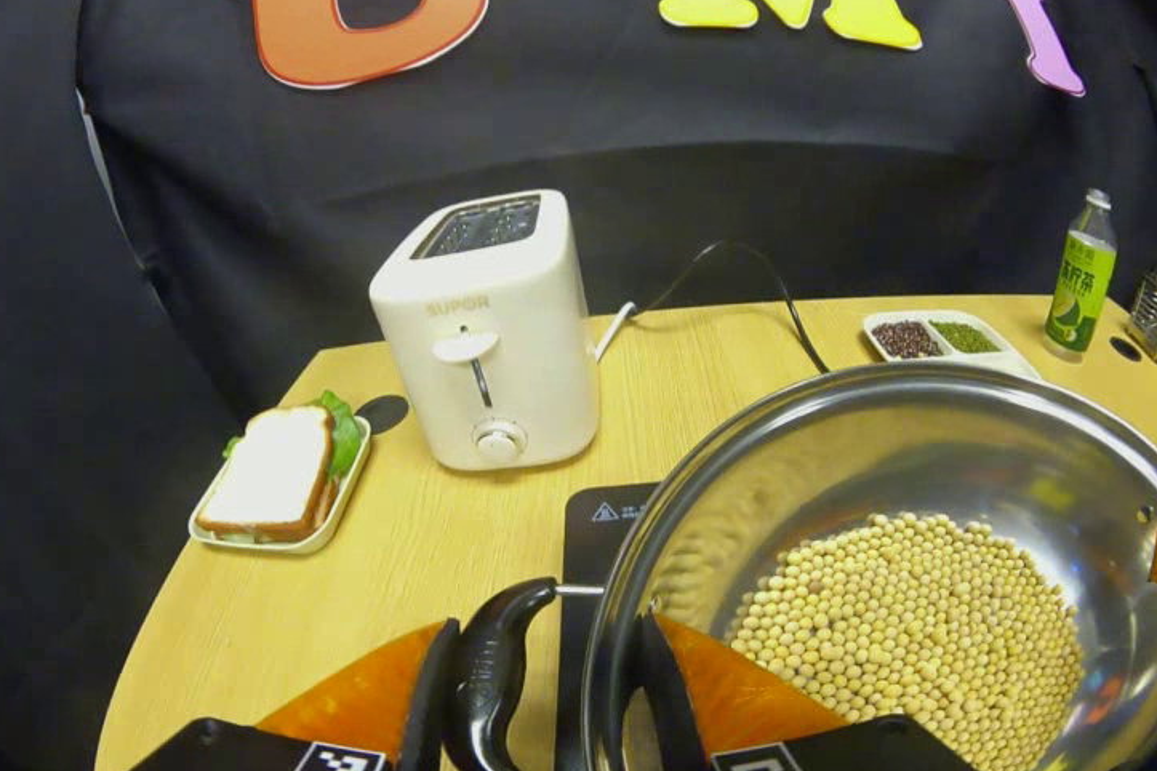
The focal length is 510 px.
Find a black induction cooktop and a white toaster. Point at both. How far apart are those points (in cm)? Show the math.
Black induction cooktop: pixel (605, 520), depth: about 24.9 cm
White toaster: pixel (488, 331), depth: about 28.0 cm
Offset across the image: about 12.9 cm
Depth offset = 28.0 - 24.9 = 3.1 cm
Straight-line distance = sqrt(offset across the image^2 + depth offset^2) = sqrt(12.9^2 + 3.1^2) = 13.3 cm
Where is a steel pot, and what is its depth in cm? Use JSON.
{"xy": [872, 453], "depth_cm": 19.9}
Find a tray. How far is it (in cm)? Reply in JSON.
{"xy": [327, 525], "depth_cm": 30.3}
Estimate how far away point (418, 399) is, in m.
0.318
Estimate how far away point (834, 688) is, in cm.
15.1
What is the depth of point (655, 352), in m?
0.473
